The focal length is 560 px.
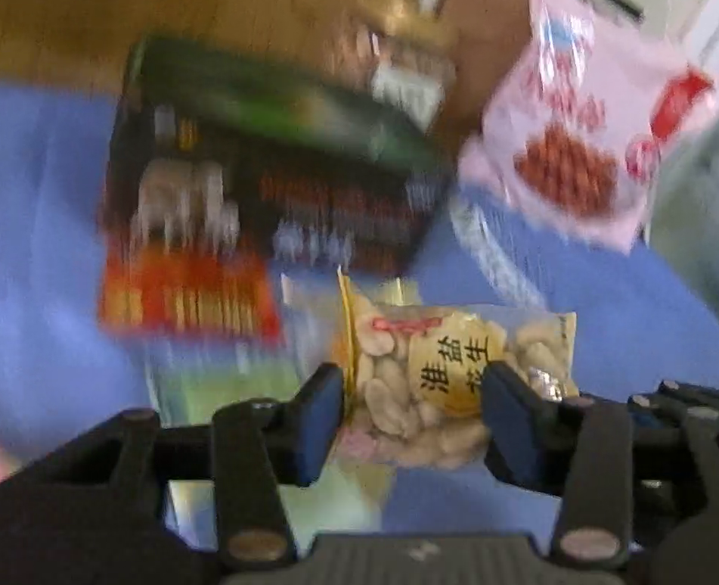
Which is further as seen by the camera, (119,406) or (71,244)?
(71,244)

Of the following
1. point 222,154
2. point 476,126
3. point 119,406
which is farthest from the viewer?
point 476,126

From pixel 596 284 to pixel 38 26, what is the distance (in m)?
0.529

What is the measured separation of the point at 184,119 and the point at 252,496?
0.229m

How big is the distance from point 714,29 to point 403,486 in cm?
71.2

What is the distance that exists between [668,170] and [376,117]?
0.517 m

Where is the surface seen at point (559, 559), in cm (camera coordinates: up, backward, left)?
(-3.2, -5.8, -2.3)

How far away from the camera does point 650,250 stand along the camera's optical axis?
60.0 cm

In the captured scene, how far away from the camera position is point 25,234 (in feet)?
0.836

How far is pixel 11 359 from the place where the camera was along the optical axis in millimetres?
200

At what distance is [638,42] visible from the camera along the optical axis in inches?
18.17

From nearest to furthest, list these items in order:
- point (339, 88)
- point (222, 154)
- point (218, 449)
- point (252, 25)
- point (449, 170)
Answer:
1. point (218, 449)
2. point (222, 154)
3. point (449, 170)
4. point (339, 88)
5. point (252, 25)

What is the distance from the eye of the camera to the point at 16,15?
336 millimetres

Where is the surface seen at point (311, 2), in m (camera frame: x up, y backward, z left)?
(0.246, -0.437, 0.047)

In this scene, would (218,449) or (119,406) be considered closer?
(218,449)

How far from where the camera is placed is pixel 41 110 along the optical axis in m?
0.335

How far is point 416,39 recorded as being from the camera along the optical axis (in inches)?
15.90

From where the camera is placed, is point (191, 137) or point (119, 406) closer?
point (119, 406)

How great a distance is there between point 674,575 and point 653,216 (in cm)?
77.5

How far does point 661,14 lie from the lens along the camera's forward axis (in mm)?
586

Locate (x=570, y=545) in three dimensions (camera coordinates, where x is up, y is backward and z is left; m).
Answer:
(-0.031, -0.059, -0.024)

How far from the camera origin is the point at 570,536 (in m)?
0.061

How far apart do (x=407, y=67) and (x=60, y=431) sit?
352 millimetres
